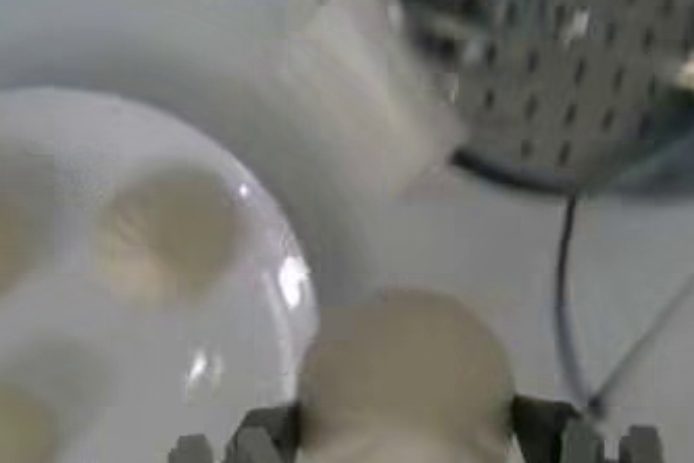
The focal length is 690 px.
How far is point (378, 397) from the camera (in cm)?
22.6
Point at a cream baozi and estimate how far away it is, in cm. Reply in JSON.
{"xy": [407, 380], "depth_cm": 22.8}
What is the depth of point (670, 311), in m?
0.569
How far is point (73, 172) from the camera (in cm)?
41.0
